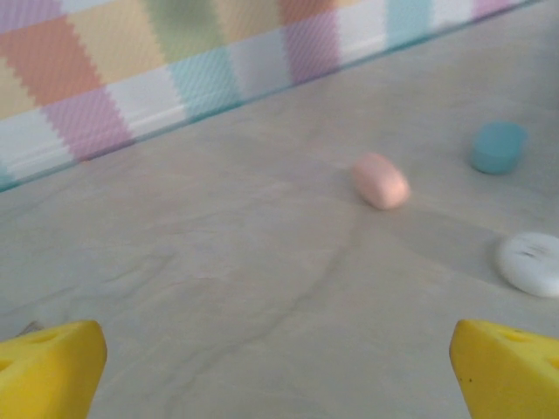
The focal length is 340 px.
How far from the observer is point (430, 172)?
0.34 metres

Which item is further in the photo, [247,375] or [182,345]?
[182,345]

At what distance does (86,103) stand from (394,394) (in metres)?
0.49

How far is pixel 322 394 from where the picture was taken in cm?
21.5

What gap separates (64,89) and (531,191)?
1.771ft

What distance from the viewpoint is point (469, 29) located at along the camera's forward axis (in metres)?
0.56

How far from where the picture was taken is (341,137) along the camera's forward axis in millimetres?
409

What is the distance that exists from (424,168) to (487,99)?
0.508 ft

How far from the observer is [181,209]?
36.8 cm

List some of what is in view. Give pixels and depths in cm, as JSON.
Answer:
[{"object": "pink case", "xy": [381, 182], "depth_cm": 29.1}, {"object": "white case", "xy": [530, 262], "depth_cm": 24.2}, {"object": "teal case", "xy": [499, 146], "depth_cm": 31.1}]

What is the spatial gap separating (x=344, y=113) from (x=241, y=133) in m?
0.14

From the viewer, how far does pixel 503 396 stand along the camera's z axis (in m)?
0.08

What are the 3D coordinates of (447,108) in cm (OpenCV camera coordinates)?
(20.9, -12.3, 41.1)

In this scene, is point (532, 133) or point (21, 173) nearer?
point (532, 133)

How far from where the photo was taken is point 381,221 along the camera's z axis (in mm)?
306

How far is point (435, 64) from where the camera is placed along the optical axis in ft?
1.63

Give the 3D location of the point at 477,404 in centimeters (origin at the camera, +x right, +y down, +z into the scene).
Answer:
(5.1, 4.9, 8.5)
